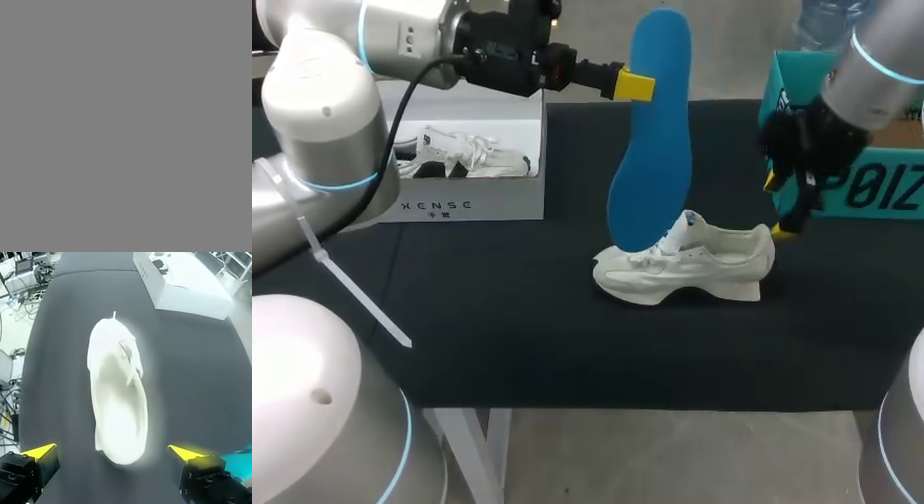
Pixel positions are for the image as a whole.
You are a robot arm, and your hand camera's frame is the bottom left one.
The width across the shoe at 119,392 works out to 75 mm.
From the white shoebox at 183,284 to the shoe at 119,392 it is 346 mm.
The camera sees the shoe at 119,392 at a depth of 222 mm.
